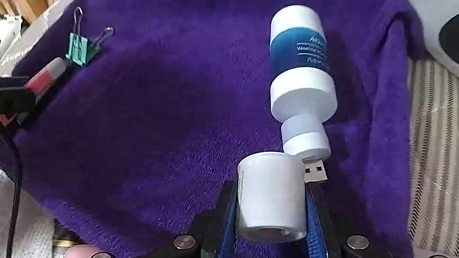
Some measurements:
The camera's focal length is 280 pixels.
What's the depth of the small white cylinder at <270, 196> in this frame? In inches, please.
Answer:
The camera is 4.0 inches from the small white cylinder at <270, 196>.
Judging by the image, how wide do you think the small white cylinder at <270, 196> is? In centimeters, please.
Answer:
Looks like 2.6 centimeters.
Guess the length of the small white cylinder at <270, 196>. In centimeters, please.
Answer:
Estimated 3.8 centimeters.
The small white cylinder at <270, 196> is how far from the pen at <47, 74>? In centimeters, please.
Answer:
Roughly 18.7 centimeters.
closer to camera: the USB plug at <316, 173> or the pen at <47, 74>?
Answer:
I'd say the USB plug.
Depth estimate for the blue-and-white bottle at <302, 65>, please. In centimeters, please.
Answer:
It's roughly 14.2 centimeters from the lens.
